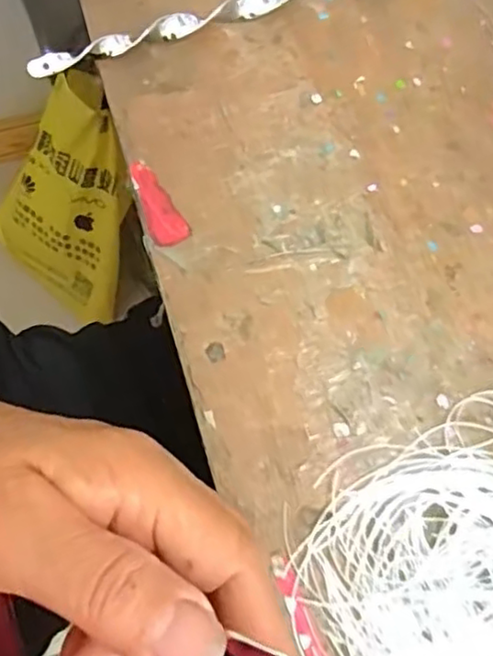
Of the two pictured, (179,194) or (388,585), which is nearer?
(388,585)

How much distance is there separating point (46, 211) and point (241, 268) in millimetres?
691

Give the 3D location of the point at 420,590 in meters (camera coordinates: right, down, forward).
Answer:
(0.064, 0.095, 0.271)

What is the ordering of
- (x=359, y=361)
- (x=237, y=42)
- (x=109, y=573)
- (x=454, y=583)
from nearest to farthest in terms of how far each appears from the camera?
1. (x=109, y=573)
2. (x=454, y=583)
3. (x=359, y=361)
4. (x=237, y=42)

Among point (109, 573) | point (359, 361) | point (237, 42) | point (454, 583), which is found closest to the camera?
point (109, 573)

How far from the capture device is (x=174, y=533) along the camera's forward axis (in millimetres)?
183

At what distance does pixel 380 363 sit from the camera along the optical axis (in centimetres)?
30.0

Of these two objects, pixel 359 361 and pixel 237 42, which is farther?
pixel 237 42

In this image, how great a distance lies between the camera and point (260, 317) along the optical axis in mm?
301

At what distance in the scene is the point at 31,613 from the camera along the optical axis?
0.438m

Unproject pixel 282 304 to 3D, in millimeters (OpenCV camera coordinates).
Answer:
(16, -12, 303)

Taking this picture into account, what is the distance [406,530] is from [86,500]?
0.490 feet

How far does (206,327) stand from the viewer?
0.297 metres

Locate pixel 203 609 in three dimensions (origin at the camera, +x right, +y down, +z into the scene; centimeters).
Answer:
(-1.1, 6.6, 17.1)

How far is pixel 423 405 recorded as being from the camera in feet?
0.973

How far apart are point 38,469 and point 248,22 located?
272 millimetres

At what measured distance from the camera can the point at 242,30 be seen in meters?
0.343

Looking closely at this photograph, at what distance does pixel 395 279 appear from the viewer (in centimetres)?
31.1

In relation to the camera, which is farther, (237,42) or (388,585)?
(237,42)

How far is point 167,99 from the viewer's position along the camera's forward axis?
32.8cm

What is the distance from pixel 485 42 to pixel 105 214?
62.9 cm

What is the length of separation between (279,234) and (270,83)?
0.089 meters

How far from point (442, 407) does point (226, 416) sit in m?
0.093
